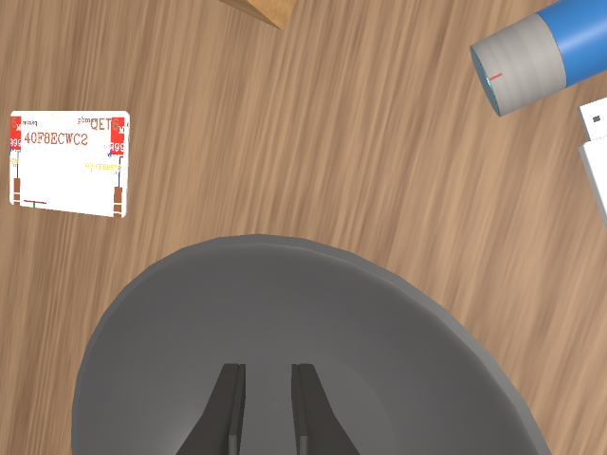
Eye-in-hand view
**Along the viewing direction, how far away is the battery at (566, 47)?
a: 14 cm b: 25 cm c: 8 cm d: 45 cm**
a

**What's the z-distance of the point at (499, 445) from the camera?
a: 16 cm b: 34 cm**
a

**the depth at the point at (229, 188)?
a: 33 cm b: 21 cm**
b

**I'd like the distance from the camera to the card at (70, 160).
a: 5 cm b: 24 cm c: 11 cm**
b

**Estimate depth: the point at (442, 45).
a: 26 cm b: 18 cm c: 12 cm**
b

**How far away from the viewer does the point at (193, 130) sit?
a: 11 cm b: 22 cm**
b

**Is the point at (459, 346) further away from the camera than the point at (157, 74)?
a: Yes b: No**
b

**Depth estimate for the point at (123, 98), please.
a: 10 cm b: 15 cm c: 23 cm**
c

